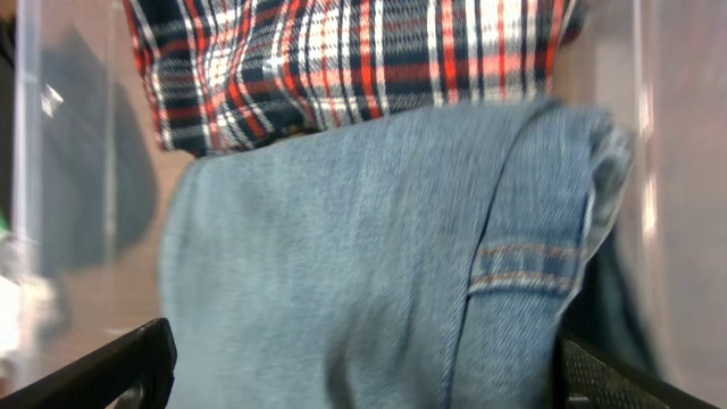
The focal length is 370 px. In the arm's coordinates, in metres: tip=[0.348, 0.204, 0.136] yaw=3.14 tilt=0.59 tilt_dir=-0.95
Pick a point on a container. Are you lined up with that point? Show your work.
Container: pixel (642, 64)
Spot straight below the gripper: (446, 268)
Offset right in the image ≈ 0.104 m
Offset up in the image ≈ 0.113 m
Image right, in the arm's axes = (cos(yaw), sin(yaw)) = (cos(3.14), sin(3.14)) = (-1.000, 0.002)
Image up, in the arm's axes = (-sin(yaw), cos(yaw)) = (-0.002, -1.000)
Move = offset right × image right + offset up × image up = 0.104 × (-1.000, 0.002) + 0.113 × (-0.002, -1.000) = (-0.104, -0.113) m
New position = tip + move = (0.348, 0.204) + (-0.104, -0.113) = (0.244, 0.091) m
Length of the move = √((-0.104)² + (-0.113)²) = 0.154 m
Lined up (within 0.02 m)? 0.154 ≥ 0.02, so no
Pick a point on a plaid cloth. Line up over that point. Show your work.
Plaid cloth: pixel (264, 68)
Spot straight below the gripper: (446, 268)
Offset right in the image ≈ -0.071 m
Offset up in the image ≈ 0.103 m
Image right, in the arm's axes = (cos(yaw), sin(yaw)) = (cos(3.14), sin(3.14)) = (-1.000, 0.002)
Image up, in the arm's axes = (-sin(yaw), cos(yaw)) = (-0.002, -1.000)
Move = offset right × image right + offset up × image up = -0.071 × (-1.000, 0.002) + 0.103 × (-0.002, -1.000) = (0.071, -0.103) m
New position = tip + move = (0.348, 0.204) + (0.071, -0.103) = (0.419, 0.101) m
Length of the move = √(0.071² + (-0.103)²) = 0.125 m
Lined up before the move (within 0.02 m)? 0.125 ≥ 0.02, so no
